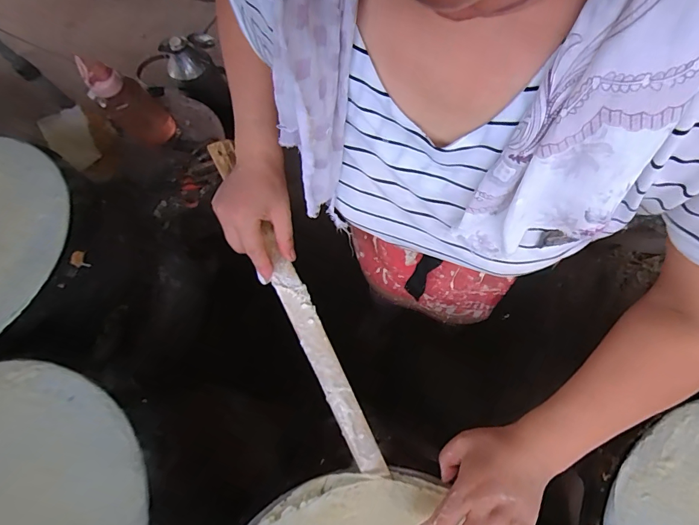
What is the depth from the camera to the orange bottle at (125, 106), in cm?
97.4
